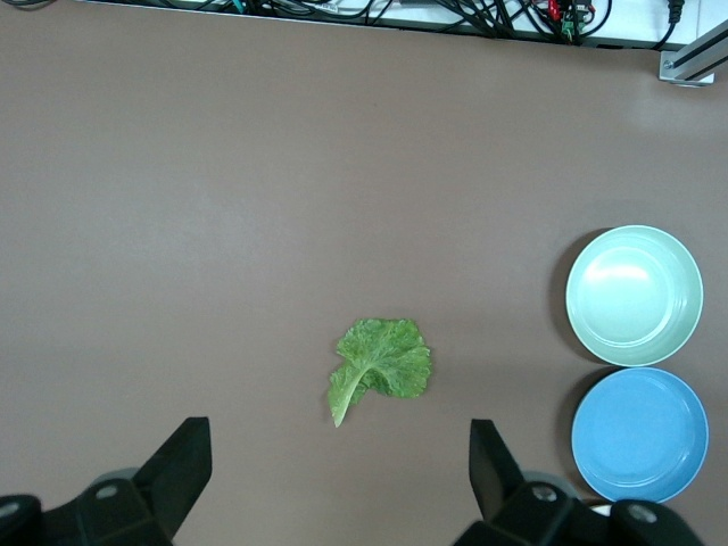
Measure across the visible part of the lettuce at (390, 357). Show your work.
True size ≈ 14.0 cm
Edge pixels: (330, 380), (424, 344)
Size in the image = √((424 - 330)² + (380 - 344)²) = 101 px
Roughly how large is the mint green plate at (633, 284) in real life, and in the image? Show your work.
True size ≈ 19.7 cm
Edge pixels: (634, 225), (634, 365)
Size in the image = 365 - 225 = 140 px
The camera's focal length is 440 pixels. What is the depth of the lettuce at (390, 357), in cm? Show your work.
Distance from the camera = focal length · true size / size in the image = 440 · 14.0 / 101 = 61.0 cm
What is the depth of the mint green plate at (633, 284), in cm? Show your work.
Distance from the camera = focal length · true size / size in the image = 440 · 19.7 / 140 = 61.9 cm
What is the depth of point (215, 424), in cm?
61.2
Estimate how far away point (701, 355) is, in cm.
64.2
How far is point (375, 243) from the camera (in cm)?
62.1
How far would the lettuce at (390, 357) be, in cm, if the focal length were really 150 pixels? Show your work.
Distance from the camera = focal length · true size / size in the image = 150 · 14.0 / 101 = 20.8 cm
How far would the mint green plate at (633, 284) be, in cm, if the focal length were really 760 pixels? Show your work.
Distance from the camera = focal length · true size / size in the image = 760 · 19.7 / 140 = 106.9 cm
